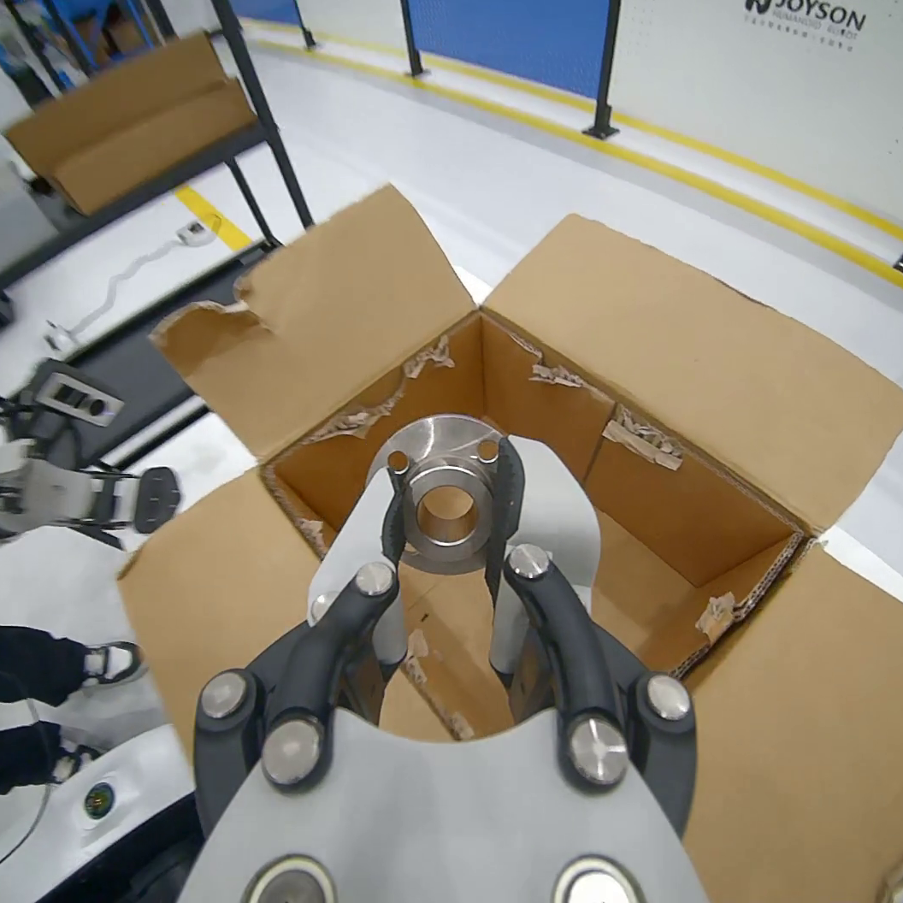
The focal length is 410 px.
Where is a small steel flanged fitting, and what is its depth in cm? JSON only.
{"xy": [444, 459], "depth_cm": 12.5}
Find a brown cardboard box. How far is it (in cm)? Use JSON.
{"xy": [109, 136], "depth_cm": 56.0}
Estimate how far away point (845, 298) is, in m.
1.307
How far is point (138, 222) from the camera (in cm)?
208.4
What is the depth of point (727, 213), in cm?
156.2
